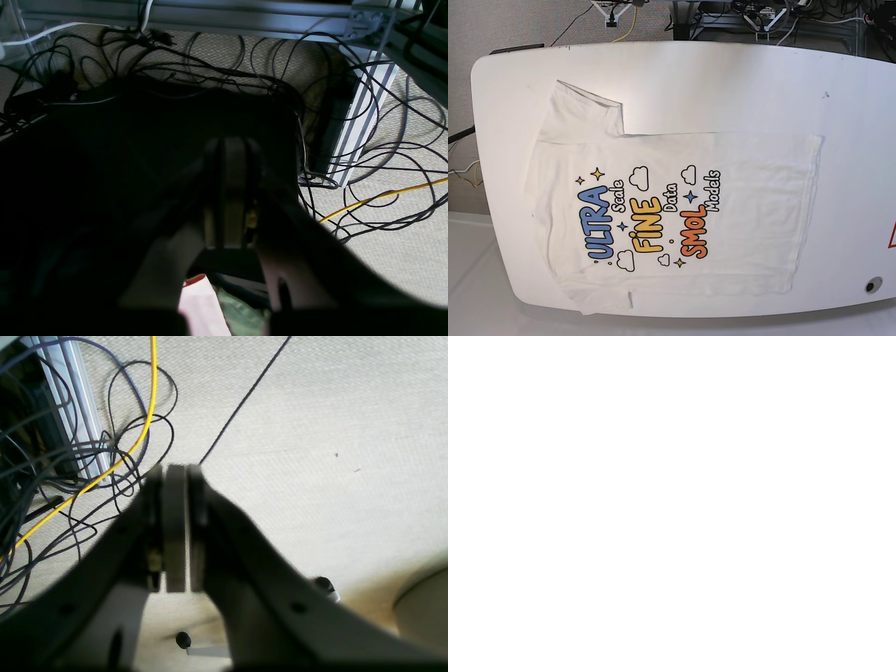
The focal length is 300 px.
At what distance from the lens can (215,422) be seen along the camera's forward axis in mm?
566

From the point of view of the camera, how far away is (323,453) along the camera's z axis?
25.91 inches

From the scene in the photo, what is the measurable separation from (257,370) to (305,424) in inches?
5.76

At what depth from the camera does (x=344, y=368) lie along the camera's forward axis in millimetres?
548

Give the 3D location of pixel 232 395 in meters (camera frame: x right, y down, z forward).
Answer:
(0.014, -0.194, 0.543)

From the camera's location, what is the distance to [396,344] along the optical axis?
545 millimetres

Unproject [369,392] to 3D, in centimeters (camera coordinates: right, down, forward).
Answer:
(26.3, -20.5, 59.0)

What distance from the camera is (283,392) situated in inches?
21.80

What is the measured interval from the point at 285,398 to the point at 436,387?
29.1 centimetres

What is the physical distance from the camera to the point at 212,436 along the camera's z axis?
581mm

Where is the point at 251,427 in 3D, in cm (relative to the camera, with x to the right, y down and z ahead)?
(5.1, -14.6, 58.2)

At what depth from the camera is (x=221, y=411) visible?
55.6 cm

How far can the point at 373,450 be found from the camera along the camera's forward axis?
2.232 ft

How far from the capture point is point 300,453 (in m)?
0.645
